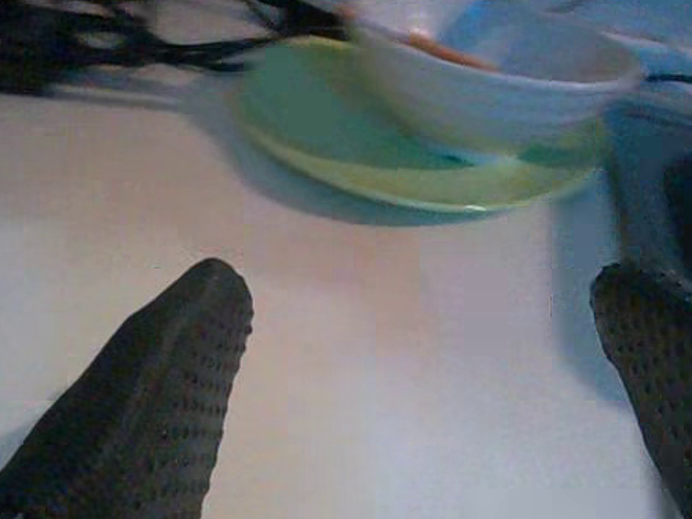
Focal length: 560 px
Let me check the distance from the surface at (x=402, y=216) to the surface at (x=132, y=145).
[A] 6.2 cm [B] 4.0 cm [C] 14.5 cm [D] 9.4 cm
[C] 14.5 cm
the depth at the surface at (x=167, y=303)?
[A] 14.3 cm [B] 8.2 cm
[B] 8.2 cm
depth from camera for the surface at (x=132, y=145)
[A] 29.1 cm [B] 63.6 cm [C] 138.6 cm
[A] 29.1 cm
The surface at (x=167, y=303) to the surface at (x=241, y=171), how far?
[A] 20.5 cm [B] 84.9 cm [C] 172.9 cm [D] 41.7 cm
[A] 20.5 cm
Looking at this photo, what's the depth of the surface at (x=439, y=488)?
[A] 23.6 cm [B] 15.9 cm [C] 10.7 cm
[B] 15.9 cm
